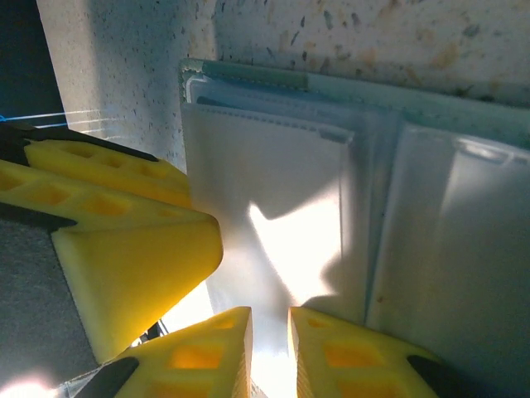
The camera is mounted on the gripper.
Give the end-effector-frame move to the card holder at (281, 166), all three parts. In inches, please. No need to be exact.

0 inches right, 2 inches up, 0 inches forward

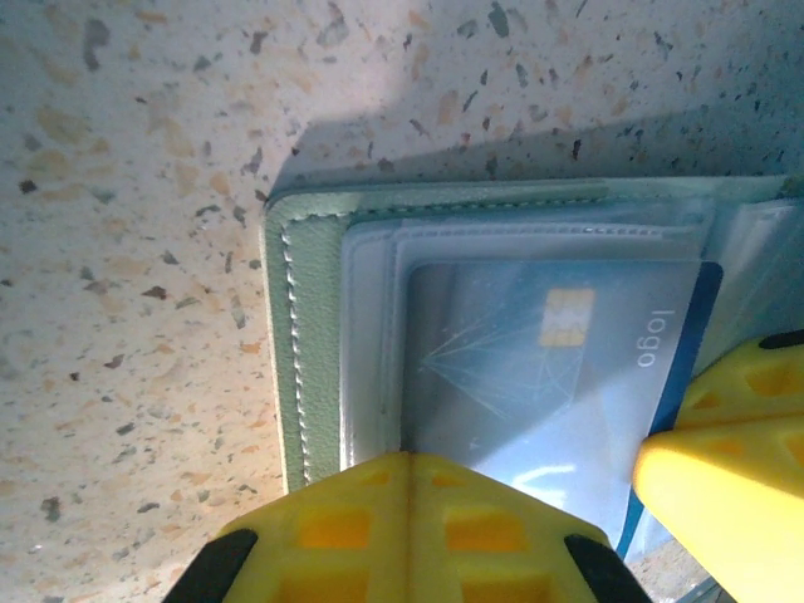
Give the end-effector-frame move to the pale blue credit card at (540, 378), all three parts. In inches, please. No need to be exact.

1 inch right, 1 inch up, 0 inches forward

